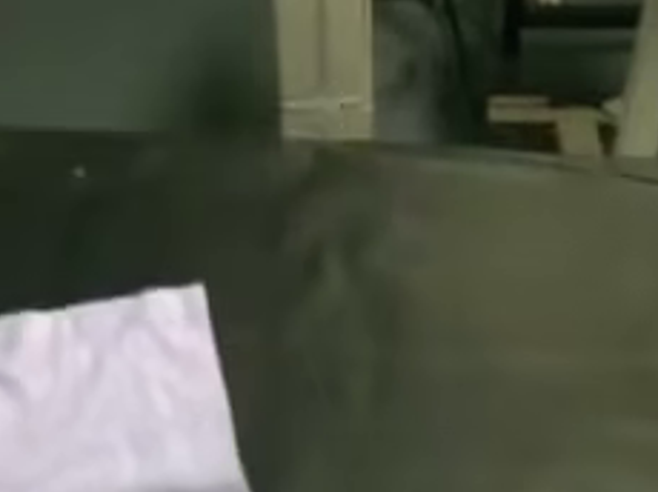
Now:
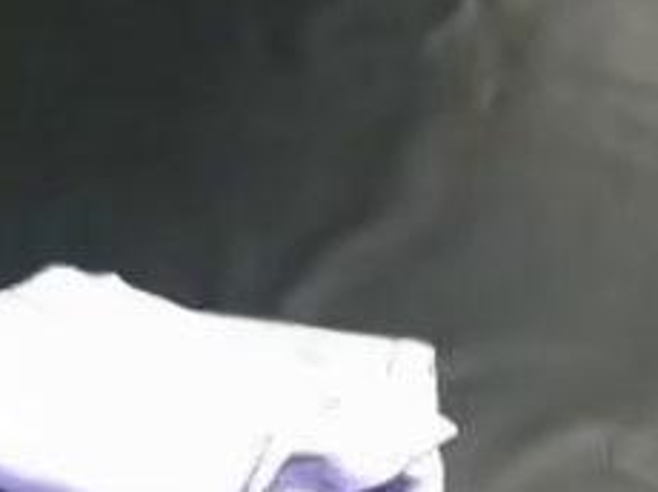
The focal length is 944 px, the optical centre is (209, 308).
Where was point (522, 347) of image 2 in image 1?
out of view
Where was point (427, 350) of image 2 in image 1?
out of view
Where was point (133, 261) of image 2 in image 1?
out of view
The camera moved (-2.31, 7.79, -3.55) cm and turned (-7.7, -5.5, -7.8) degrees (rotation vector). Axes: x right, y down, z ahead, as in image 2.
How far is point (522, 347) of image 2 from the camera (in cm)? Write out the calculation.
Match in image 1: out of view, so can't triangulate
Estimated depth ≈ 30.5 cm
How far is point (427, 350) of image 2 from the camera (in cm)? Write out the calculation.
Match in image 1: out of view, so can't triangulate
Estimated depth ≈ 29.2 cm
